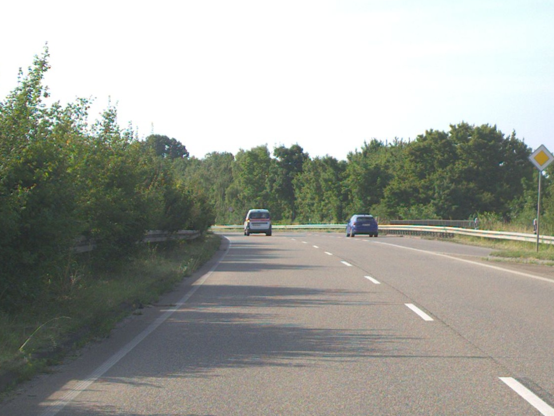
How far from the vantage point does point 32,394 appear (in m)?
13.9

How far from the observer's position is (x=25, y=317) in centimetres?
1889

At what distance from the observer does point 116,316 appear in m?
19.9

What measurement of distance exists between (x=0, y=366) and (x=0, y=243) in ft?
14.0

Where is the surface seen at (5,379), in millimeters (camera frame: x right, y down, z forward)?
(-2099, 1318, 13345)

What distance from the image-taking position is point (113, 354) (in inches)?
691

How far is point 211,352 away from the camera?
17.7 metres

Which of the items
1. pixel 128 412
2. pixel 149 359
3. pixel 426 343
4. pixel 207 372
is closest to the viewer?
pixel 128 412

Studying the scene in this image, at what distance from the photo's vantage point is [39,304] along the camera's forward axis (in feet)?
68.0

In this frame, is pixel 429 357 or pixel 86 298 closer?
pixel 429 357

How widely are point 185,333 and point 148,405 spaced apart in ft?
23.6

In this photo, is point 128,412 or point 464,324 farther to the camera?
point 464,324

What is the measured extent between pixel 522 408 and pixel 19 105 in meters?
9.30

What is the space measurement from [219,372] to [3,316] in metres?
4.23

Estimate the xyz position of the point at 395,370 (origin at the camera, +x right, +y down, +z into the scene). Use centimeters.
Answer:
(109, 149, 1581)

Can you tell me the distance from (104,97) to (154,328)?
388 inches

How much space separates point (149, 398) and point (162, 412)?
0.90m

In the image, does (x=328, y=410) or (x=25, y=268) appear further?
(x=25, y=268)

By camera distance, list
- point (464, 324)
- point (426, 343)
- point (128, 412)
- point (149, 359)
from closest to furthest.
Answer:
point (128, 412) < point (149, 359) < point (426, 343) < point (464, 324)

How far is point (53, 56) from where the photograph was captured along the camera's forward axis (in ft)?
63.7

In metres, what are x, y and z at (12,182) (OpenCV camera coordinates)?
(-2.78, -0.27, 18.18)

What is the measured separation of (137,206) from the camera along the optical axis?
3217 cm

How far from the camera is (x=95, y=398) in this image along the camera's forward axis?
1348 centimetres
